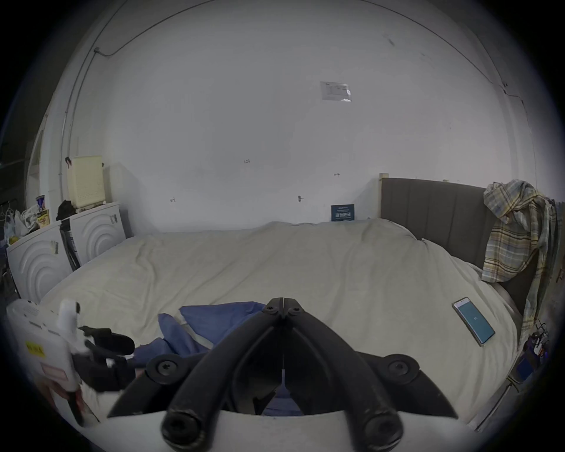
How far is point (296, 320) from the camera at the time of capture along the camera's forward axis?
8.1 centimetres

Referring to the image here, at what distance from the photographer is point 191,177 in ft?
3.58

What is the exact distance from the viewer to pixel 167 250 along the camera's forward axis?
766 millimetres

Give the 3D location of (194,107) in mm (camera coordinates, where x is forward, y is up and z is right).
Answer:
(944, 894, -661)

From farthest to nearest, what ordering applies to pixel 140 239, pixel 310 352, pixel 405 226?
pixel 140 239, pixel 405 226, pixel 310 352

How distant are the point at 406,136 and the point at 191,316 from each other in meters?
1.68

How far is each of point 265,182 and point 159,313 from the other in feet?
3.17

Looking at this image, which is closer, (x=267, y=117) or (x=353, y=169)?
(x=267, y=117)

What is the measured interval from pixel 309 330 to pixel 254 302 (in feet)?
1.24

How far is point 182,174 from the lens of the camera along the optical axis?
108.6 cm

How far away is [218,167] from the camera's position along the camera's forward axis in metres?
1.08

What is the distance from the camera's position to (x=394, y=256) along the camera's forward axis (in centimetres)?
53.5

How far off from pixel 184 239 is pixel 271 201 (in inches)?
25.00

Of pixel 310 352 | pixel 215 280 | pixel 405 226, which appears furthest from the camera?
pixel 405 226

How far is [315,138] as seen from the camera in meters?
1.02

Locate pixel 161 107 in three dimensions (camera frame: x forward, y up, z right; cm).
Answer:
(91.5, 99.6, -101.6)

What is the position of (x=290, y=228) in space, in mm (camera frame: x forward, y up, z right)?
(1021, -16, 52)

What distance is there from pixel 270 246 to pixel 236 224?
19.94 inches

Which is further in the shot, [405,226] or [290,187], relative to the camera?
[290,187]

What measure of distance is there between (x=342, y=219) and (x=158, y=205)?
148.4 centimetres

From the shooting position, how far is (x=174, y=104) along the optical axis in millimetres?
921

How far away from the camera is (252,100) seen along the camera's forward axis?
0.95 meters

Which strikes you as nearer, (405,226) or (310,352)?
(310,352)
